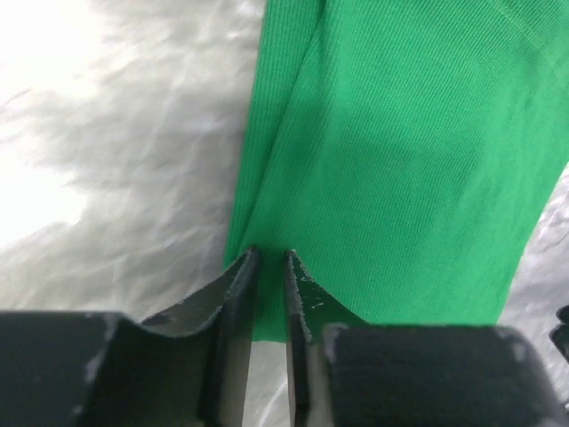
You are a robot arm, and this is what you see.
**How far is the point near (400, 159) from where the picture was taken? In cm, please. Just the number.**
16.9

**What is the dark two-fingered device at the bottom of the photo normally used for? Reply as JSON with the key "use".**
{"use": "grasping and holding objects"}

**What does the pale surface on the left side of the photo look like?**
It is a glossy silvery grey with blurry, bright streaks and patches of reflected light.

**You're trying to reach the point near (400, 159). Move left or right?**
right

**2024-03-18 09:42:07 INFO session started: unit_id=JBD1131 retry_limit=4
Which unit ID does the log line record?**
JBD1131

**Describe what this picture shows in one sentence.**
A dark two-fingered gripper reaches toward a folded piece of green fabric lying on a shiny, silvery grey surface.

